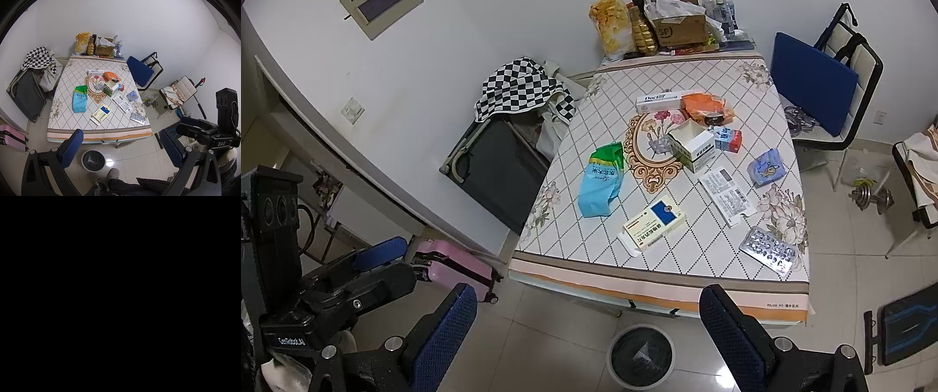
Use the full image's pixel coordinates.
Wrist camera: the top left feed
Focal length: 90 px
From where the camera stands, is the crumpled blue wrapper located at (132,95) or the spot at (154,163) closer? The crumpled blue wrapper located at (132,95) is the nearer one.
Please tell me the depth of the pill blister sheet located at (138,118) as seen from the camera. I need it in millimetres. Approximately 666 millimetres.
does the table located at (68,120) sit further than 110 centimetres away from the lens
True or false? False
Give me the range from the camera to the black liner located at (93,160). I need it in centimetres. I'd estimate 94.9 centimetres.
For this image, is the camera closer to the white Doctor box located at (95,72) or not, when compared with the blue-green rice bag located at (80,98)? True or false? False
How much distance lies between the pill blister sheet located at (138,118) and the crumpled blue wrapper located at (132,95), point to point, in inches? Straight line: 7.9 inches.
